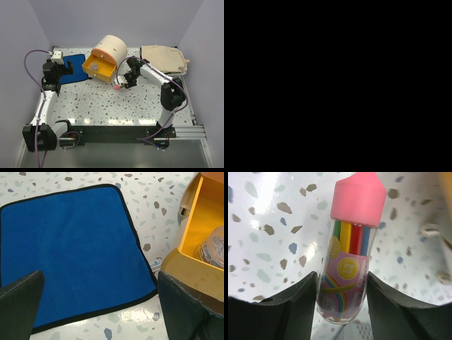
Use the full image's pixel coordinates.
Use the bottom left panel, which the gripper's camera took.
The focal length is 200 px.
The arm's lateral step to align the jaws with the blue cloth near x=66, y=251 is 7.8 centimeters left.
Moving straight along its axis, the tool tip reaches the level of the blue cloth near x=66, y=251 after 17.2 centimeters.
